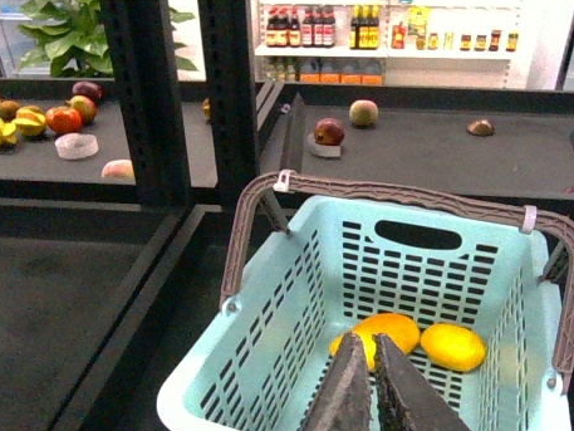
- How far does the camera sit from the surface at [178, 424]?
- 347 millimeters
- How far does the camera sit from the bright yellow lemon @ [455, 346]?
- 600 millimeters
- How far does the camera sit from the surface at [253, 137]?
- 873 millimeters
